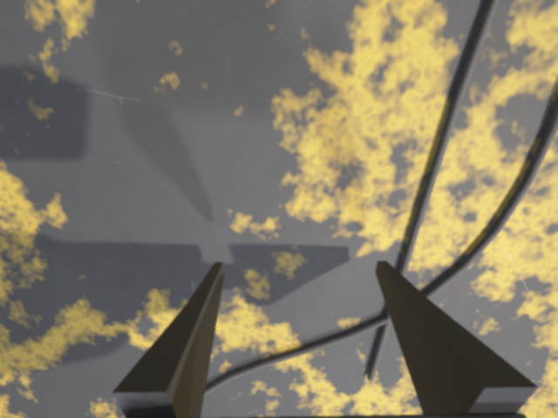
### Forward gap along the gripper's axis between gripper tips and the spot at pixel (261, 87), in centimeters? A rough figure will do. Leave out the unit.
3

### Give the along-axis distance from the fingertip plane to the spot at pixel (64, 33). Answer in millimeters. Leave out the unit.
40

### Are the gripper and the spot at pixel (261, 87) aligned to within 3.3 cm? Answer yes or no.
No

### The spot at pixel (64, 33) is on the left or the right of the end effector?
left

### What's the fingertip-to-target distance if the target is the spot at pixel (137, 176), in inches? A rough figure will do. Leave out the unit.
3

